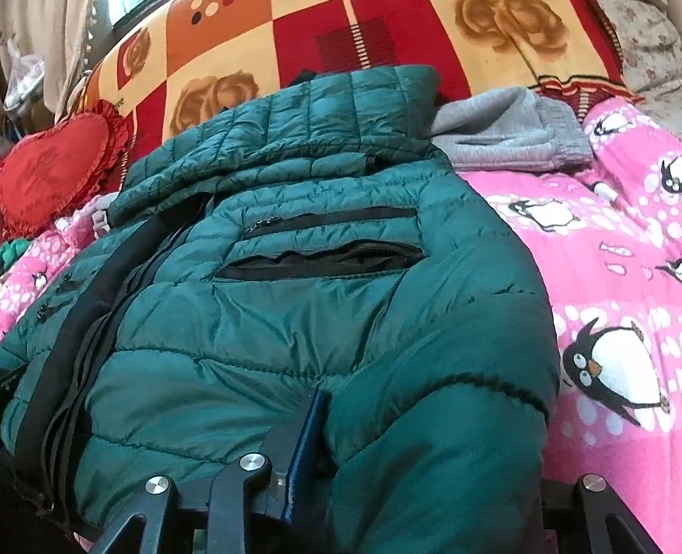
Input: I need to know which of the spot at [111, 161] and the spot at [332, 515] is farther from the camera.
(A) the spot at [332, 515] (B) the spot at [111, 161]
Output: B
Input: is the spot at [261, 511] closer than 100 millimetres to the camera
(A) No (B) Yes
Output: B
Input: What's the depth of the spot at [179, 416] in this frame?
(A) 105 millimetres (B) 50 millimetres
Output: A
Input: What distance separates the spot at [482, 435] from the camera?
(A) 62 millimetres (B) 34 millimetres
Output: A
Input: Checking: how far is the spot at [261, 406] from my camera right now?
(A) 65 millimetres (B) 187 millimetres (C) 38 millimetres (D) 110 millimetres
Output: D
